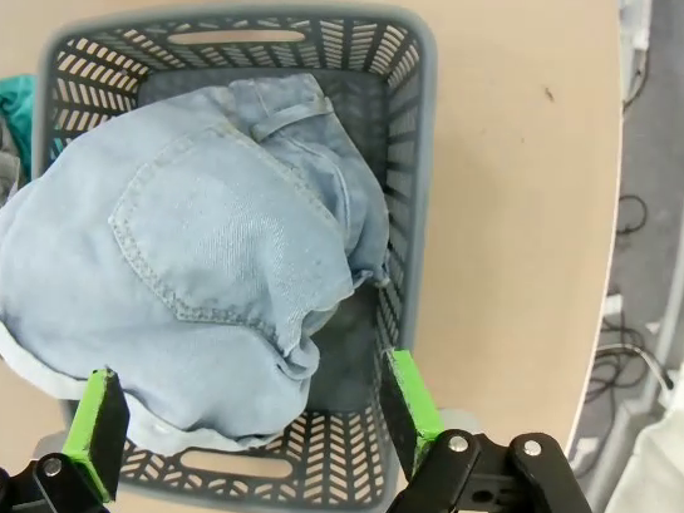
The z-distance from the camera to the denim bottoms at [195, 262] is 7.9 in.
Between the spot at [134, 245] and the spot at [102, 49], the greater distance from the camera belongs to the spot at [102, 49].
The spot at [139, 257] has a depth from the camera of 8.0 in.
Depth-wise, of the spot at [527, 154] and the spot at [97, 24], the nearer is the spot at [97, 24].
